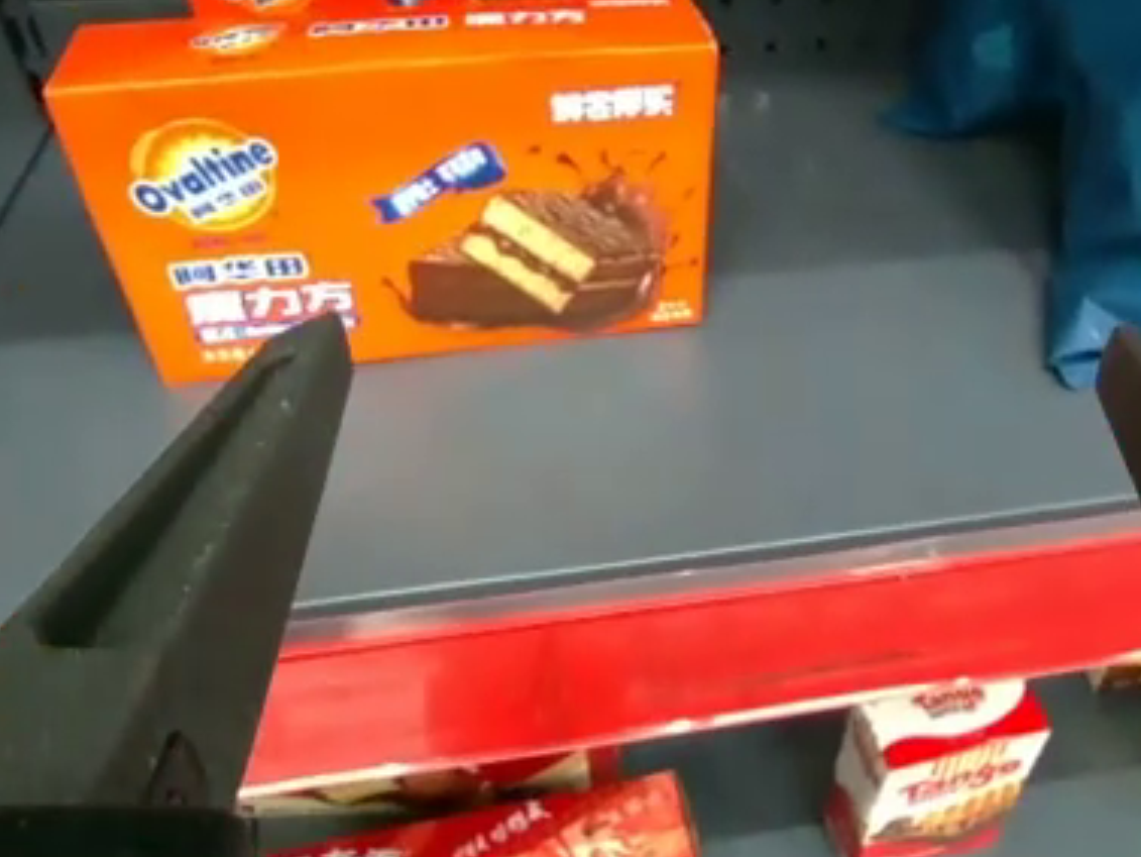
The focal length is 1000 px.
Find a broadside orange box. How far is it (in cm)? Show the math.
Position in the image: (428, 174)
Opposite edges: (89, 207), (708, 171)
Size in pixels = √((708 − 89)² + (207 − 171)²) = 620 px
Actual size ≈ 17.9 cm
Distance = focal length × actual size / size in pixels = 1000 × 17.9 / 620 = 28.9 cm
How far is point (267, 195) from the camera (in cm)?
28.5
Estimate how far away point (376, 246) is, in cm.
30.5
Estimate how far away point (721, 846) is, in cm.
63.5
